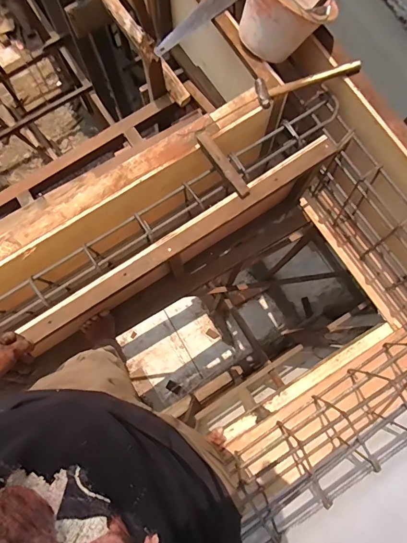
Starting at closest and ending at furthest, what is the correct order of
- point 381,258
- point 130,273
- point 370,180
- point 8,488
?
1. point 8,488
2. point 130,273
3. point 370,180
4. point 381,258

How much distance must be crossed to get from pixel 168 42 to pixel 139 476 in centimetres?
113.2

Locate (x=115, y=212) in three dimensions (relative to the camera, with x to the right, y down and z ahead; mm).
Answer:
(-246, -166, 1065)

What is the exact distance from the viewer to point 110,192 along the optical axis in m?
0.99

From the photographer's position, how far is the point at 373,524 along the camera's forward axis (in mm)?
867

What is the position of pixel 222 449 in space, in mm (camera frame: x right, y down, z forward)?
(62, 576, 1234)

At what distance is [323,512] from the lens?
3.100ft

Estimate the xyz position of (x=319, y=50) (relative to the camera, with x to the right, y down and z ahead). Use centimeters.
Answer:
(32.5, -61.7, 106.2)

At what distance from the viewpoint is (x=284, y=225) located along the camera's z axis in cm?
143.6

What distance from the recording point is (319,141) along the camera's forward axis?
102.0 cm

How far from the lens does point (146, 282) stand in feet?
4.23

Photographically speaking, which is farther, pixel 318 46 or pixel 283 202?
pixel 283 202

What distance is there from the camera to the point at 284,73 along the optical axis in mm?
1119

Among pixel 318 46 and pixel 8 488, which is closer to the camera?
pixel 8 488

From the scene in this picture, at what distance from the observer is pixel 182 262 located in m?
1.31

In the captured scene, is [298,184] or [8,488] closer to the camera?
[8,488]

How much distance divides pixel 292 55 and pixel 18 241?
0.91 m

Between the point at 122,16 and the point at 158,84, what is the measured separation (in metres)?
0.36

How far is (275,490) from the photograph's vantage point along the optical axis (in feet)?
3.95

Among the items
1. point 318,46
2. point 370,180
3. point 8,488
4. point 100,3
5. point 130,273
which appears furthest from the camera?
point 100,3

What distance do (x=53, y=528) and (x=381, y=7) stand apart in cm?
244.4

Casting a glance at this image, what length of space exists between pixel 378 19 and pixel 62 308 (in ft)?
6.99

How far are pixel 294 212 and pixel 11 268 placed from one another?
963 mm
